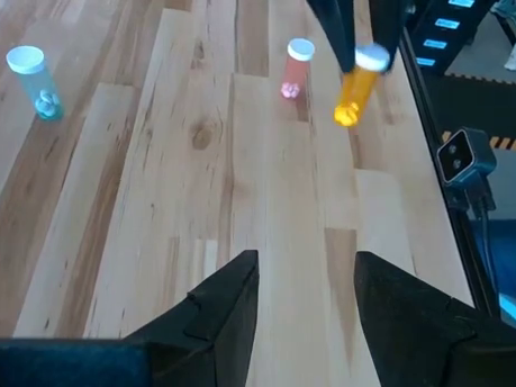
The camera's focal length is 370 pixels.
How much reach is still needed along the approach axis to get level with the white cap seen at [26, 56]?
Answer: 21.6 centimetres
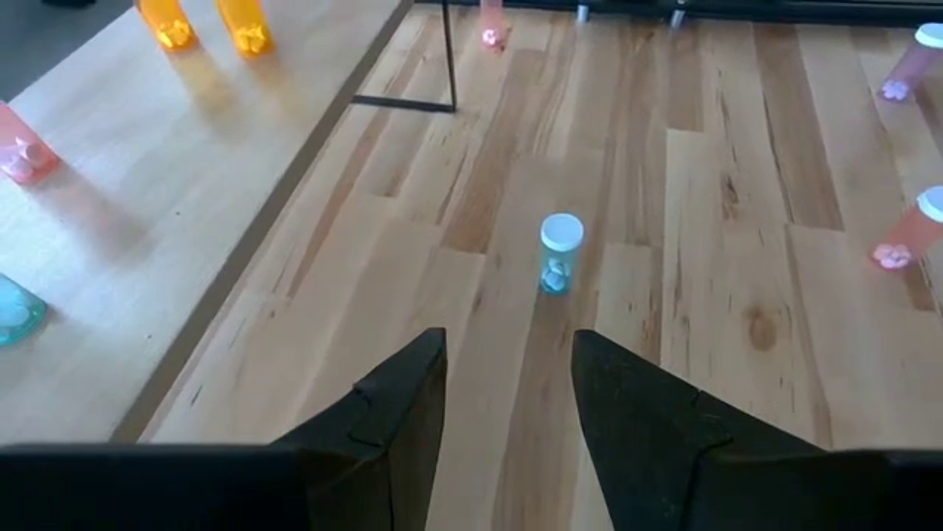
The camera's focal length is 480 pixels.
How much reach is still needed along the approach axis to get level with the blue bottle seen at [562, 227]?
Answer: 19.9 centimetres
